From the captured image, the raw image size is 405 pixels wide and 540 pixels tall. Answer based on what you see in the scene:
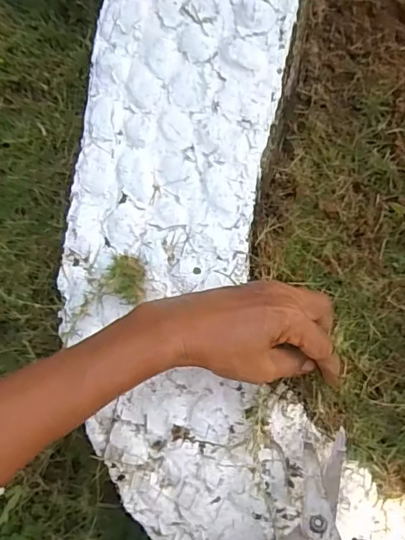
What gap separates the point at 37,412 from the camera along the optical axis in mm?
293

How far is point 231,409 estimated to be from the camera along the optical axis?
15.90 inches

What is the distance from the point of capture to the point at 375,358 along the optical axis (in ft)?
1.357

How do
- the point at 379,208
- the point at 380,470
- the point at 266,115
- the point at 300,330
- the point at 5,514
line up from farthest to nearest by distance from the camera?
the point at 5,514 > the point at 379,208 > the point at 266,115 > the point at 380,470 > the point at 300,330

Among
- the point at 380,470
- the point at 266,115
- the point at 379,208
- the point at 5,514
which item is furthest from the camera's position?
the point at 5,514

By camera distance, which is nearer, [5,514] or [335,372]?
[335,372]

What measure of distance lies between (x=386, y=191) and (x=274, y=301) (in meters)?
0.234

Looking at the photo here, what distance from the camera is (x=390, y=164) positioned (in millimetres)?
509

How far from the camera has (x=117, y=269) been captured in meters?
0.420

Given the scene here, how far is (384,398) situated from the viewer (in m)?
0.392

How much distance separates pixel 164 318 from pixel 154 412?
127mm

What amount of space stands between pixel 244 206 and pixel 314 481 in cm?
21.9

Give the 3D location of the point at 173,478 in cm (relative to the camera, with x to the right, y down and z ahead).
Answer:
(-2.3, 16.9, 40.6)

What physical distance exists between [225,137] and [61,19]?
0.270 m

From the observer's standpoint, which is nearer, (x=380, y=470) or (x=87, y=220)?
(x=380, y=470)

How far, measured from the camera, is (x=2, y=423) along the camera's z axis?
28.8 cm

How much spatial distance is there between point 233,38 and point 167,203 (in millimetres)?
149

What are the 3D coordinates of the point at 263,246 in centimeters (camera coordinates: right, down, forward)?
(5.4, -2.0, 45.3)

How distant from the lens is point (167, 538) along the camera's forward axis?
1.320 ft

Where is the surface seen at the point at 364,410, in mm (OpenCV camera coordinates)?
(127, 111, 393)

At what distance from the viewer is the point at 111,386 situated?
0.307m

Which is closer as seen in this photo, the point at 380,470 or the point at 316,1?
the point at 380,470

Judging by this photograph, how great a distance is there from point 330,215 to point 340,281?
75 mm
